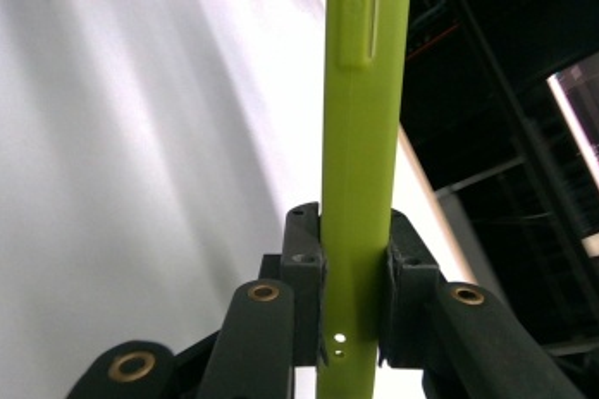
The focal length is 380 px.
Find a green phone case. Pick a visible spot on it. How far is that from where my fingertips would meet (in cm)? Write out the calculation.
Where the fingertips would meet: pixel (336, 228), depth ≈ 11.2 cm
Green phone case: pixel (360, 172), depth ≈ 7.7 cm
Forward = object depth - fingertip depth = 7.7 - 11.2 = -3.5 cm
Right of the fingertips ≈ 0.2 cm
Down from the fingertips ≈ -1.3 cm
Distance = sqrt(forward^2 + right^2 + down^2) = sqrt((-3.5)^2 + 0.2^2 + (-1.3)^2) = 3.7 cm
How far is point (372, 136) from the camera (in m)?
0.075
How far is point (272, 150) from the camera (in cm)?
22.9
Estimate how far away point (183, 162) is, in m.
0.172
